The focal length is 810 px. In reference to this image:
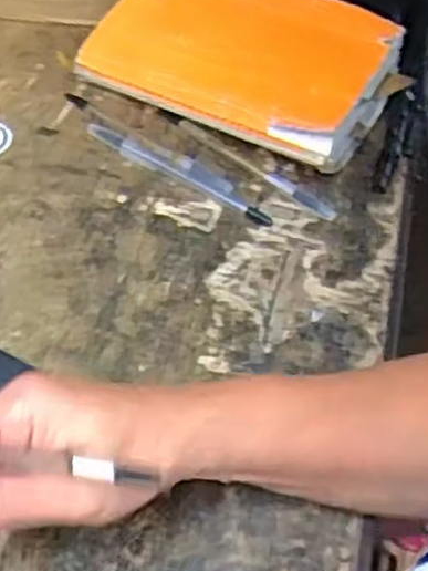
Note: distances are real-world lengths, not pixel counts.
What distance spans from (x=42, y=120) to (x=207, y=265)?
0.571 ft

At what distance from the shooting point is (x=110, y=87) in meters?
0.58

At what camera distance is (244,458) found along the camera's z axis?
0.36 metres

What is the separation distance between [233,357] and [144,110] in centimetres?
21.8

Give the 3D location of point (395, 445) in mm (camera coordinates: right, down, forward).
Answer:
(77, 67, 373)

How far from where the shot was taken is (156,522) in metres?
0.39

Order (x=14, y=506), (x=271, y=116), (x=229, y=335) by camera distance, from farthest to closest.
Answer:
(x=271, y=116)
(x=229, y=335)
(x=14, y=506)

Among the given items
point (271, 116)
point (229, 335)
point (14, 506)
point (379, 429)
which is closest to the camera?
point (14, 506)

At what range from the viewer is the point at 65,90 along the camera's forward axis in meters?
0.59

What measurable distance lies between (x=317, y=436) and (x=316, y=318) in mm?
116

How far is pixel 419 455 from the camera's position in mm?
375

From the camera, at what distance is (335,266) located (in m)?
0.50

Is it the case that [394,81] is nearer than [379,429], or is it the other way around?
[379,429]

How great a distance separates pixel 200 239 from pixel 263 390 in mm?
158

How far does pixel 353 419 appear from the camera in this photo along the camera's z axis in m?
0.37

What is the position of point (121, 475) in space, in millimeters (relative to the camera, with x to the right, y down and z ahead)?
(-36, 70, 318)

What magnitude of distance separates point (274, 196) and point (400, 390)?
7.42 inches

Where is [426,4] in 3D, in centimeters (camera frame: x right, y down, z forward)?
(15.9, -21.0, 60.5)

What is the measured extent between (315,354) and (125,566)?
0.494 feet

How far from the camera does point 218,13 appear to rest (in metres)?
0.58

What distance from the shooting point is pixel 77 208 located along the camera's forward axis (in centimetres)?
51.4

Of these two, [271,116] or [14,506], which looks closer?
[14,506]

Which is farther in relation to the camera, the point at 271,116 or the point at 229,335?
the point at 271,116
